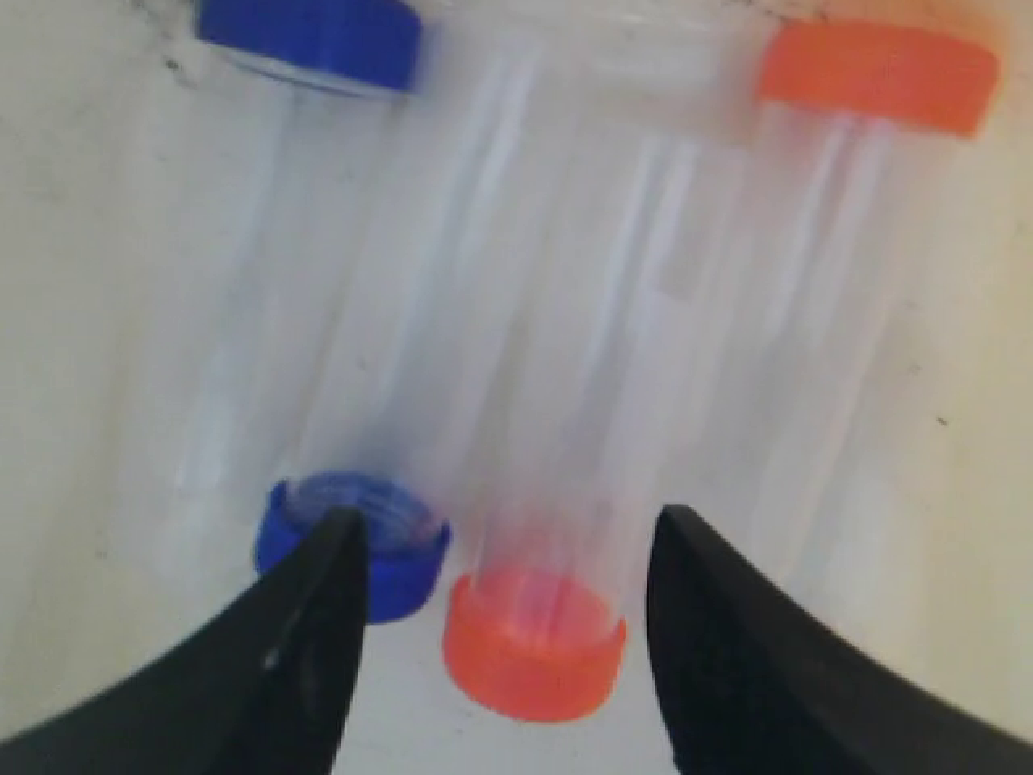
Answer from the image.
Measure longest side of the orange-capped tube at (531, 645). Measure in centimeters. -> 11.2 cm.
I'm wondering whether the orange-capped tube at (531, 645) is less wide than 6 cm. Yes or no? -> Yes.
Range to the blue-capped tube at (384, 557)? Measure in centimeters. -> 14.3 cm.
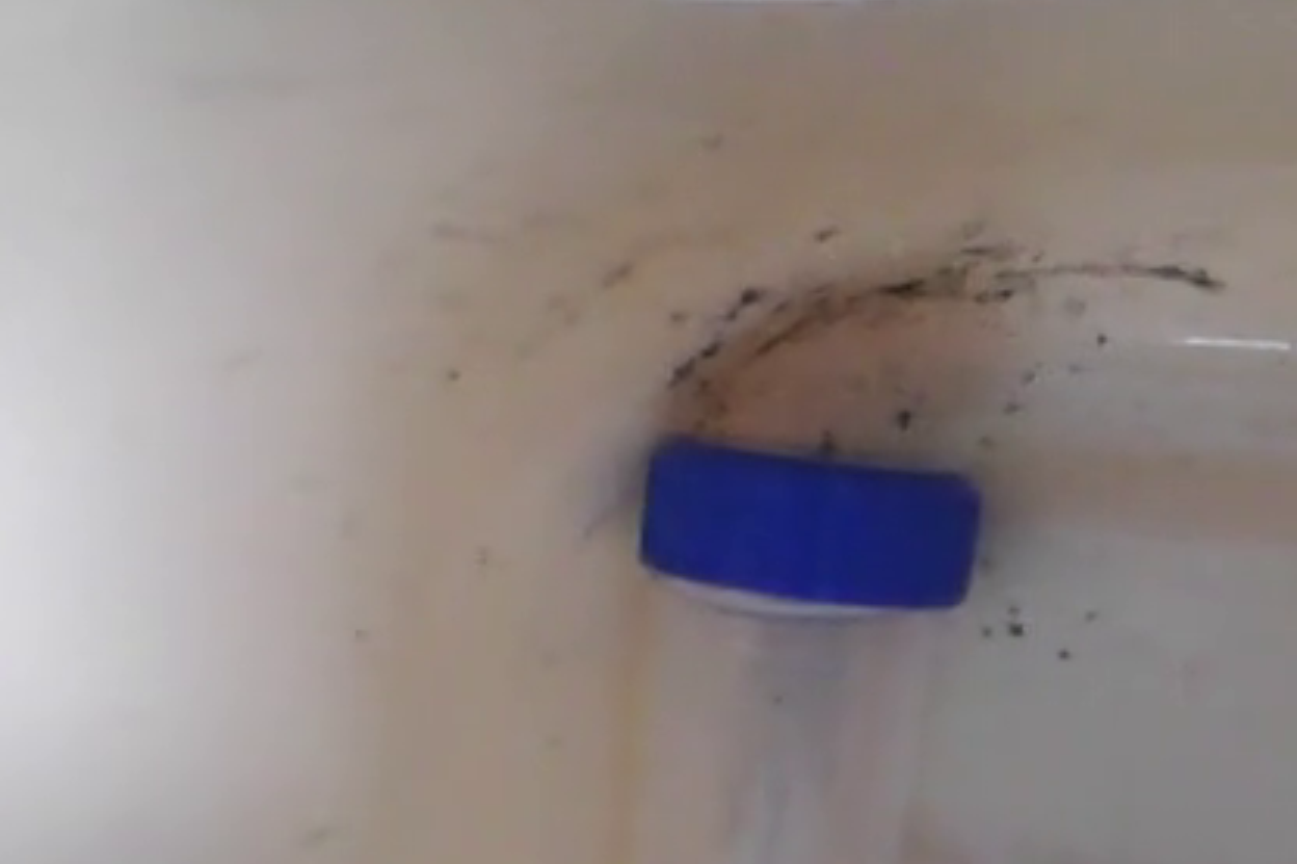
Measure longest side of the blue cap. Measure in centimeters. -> 3.3 cm.
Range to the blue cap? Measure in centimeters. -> 14.4 cm.
